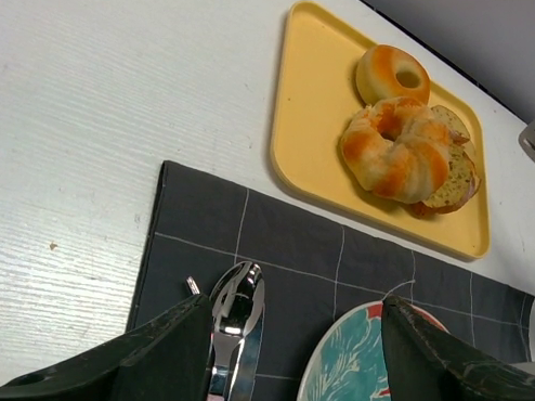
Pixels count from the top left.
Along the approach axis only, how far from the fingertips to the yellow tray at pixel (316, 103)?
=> 306 millimetres
